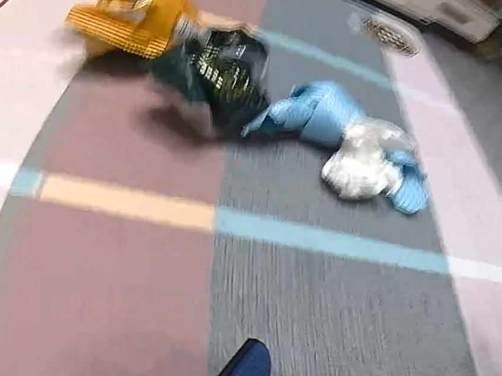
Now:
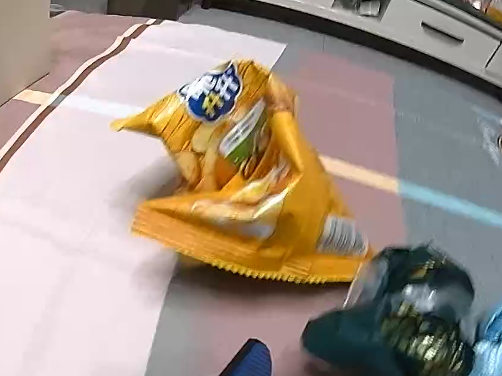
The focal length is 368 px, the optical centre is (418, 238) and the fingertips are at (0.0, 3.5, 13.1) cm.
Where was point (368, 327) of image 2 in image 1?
[182, 57]
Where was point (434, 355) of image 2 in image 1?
[224, 81]
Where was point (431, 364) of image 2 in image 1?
[222, 86]
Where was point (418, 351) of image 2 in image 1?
[213, 76]
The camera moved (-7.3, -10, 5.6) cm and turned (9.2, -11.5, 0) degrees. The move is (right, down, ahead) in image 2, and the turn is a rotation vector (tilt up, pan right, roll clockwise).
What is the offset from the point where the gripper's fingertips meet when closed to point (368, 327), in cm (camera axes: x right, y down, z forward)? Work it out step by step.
Same point in image 1: (182, 57)
Lens distortion: too large to triangulate
Depth by eye ≈ 12.0 cm
Right of the camera = (x - centre x) · depth / focal length = (368 - 418) · 12.0 / 368 = -1.6 cm
Down from the camera = (y - centre y) · depth / focal length = (327 - 238) · 12.0 / 368 = 2.9 cm
Offset = (right, down, depth) - fingertips = (-1.6, 2.9, 12.0) - (0.0, 3.5, 13.1) = (-1.6, -0.6, -1.1) cm
Would the fingertips close on that exact spot? yes
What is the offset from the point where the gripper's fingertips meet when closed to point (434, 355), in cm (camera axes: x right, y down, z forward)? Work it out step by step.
Same point in image 1: (224, 81)
Lens distortion: too large to triangulate
Depth by eye ≈ 13.6 cm
Right of the camera ≈ 0.6 cm
Down from the camera ≈ 4.5 cm
Offset = (right, down, depth) - fingertips = (0.6, 4.5, 13.6) - (0.0, 3.5, 13.1) = (0.6, 1.0, 0.5) cm
Would the fingertips close on that exact spot? maybe
